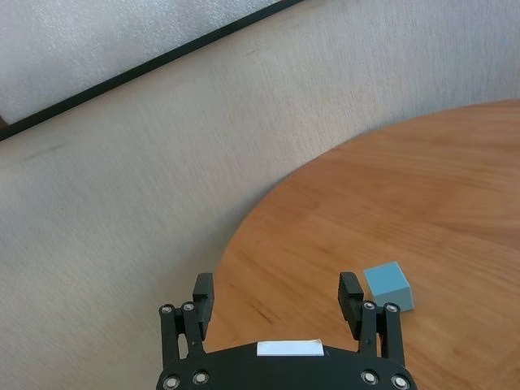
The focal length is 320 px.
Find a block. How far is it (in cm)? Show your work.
Pixel: (388, 286)
Endpoints: (372, 295), (408, 283)
Apparent span = √((408 - 372)² + (295 - 283)²) = 38 px
Real span ≈ 3.1 cm
Distance = focal length · real span / apparent span = 320 · 3.1 / 38 = 26.1 cm
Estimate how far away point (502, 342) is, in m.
0.227
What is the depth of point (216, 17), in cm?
41.1
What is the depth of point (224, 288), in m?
0.382
